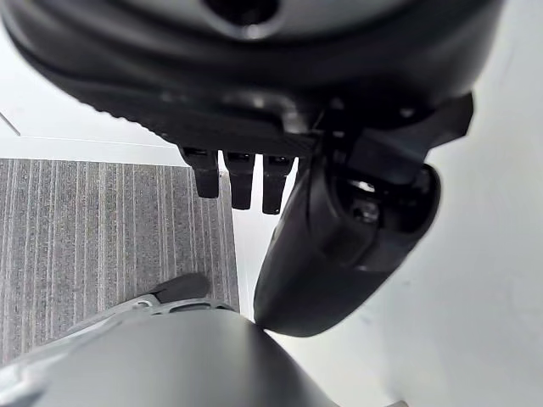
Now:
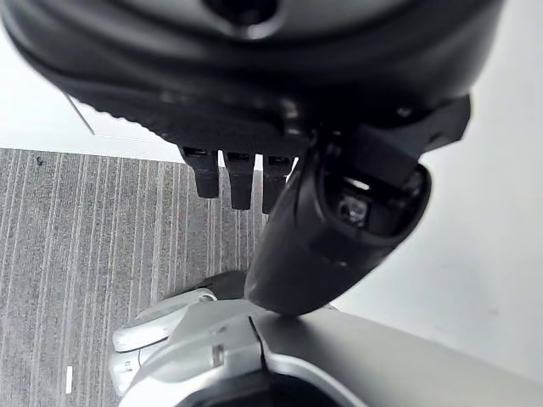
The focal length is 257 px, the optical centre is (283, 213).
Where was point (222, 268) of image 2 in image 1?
[177, 272]
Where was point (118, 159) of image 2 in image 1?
[52, 162]
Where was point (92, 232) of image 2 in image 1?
[26, 243]
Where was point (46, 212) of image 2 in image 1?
out of view
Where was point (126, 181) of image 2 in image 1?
[63, 186]
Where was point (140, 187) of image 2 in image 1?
[79, 191]
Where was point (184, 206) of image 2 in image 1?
[131, 209]
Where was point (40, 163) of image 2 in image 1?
out of view
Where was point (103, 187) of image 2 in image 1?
[36, 193]
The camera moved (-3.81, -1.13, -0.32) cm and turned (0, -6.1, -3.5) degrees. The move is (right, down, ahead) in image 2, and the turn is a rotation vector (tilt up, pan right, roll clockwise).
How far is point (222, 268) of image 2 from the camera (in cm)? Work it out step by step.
Same point in image 1: (177, 272)
Lens distortion: small
With the camera's turn undone = (177, 272) rotated by (0, 6.1, 3.5) degrees = (205, 264)
Parallax in x = 205 - 222 = -17 px
Pixels from centre = 205 - 283 = -78 px
Depth = (focal length * move right - pixels from centre * move ahead) / parallax = (257 * (-3.81) - (-78) * (-0.32)) / (-17) = (-979.17 - 24.96) / (-17) = -1004.13 / (-17) = 59.1 cm
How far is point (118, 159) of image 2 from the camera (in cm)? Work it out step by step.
Same point in image 1: (52, 162)
Lens distortion: small
With the camera's turn undone = (52, 162) rotated by (0, 6.1, 3.5) degrees = (100, 154)
Parallax in x = 100 - 118 = -18 px
Pixels from centre = 100 - 283 = -183 px
Depth = (focal length * move right - pixels from centre * move ahead) / parallax = (257 * (-3.81) - (-183) * (-0.32)) / (-18) = (-979.17 - 58.56) / (-18) = -1037.73 / (-18) = 57.7 cm
